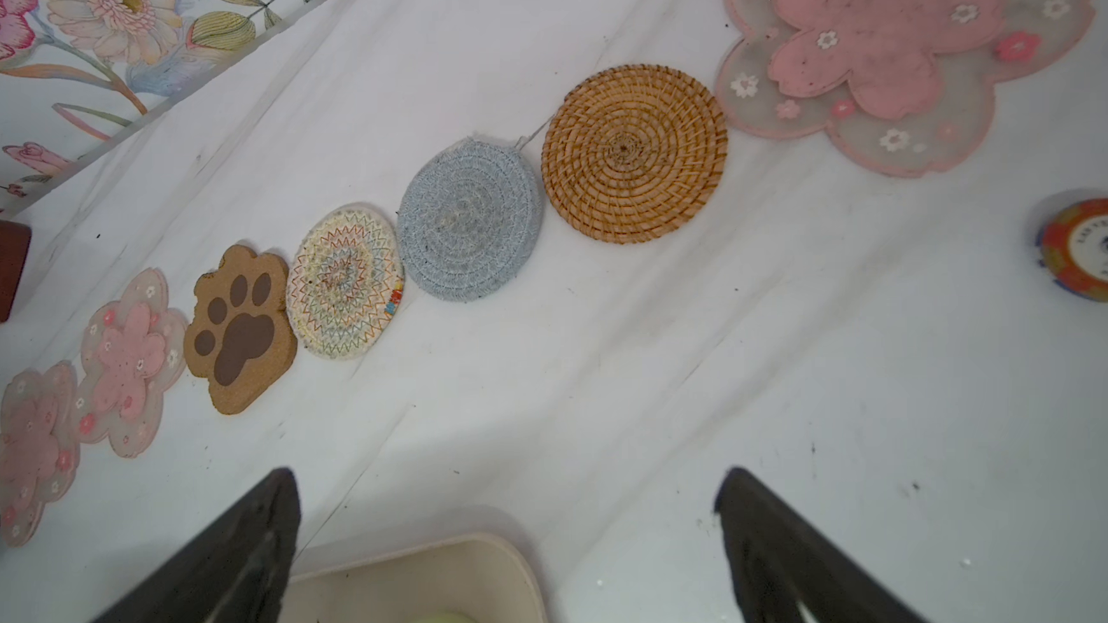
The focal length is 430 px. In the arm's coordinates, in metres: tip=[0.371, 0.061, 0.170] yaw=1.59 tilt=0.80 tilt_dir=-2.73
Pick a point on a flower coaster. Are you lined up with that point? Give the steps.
Flower coaster: pixel (886, 17)
Where the gripper would land if lowered straight down: (605, 420)
Gap right in the picture ≈ 0.160 m
Gap up in the picture ≈ 0.190 m
Picture right, in the arm's axes = (cos(yaw), sin(yaw)) = (cos(1.59), sin(1.59)) = (-0.019, 1.000)
Picture up, in the arm's axes = (-sin(yaw), cos(yaw)) = (-1.000, -0.019)
Move = gap right · picture right + gap up · picture up = 0.160 · (-0.019, 1.000) + 0.190 · (-1.000, -0.019) = (-0.193, 0.156) m
Goal = tip + move = (0.371, 0.061) + (-0.193, 0.156) = (0.178, 0.217) m
Distance to move = √((-0.193)² + 0.156²) = 0.248 m
Lined up (within 0.02 m)? 0.248 ≥ 0.02, so no
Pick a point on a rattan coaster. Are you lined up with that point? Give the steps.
Rattan coaster: pixel (636, 141)
Where the gripper would land if lowered straight down: (605, 420)
Gap right in the picture ≈ 0.030 m
Gap up in the picture ≈ 0.148 m
Picture right, in the arm's axes = (cos(yaw), sin(yaw)) = (cos(1.59), sin(1.59)) = (-0.019, 1.000)
Picture up, in the arm's axes = (-sin(yaw), cos(yaw)) = (-1.000, -0.019)
Move = gap right · picture right + gap up · picture up = 0.030 · (-0.019, 1.000) + 0.148 · (-1.000, -0.019) = (-0.149, 0.027) m
Goal = tip + move = (0.371, 0.061) + (-0.149, 0.027) = (0.222, 0.088) m
Distance to move = √((-0.149)² + 0.027²) = 0.151 m
Lined up (within 0.02 m)? 0.151 ≥ 0.02, so no
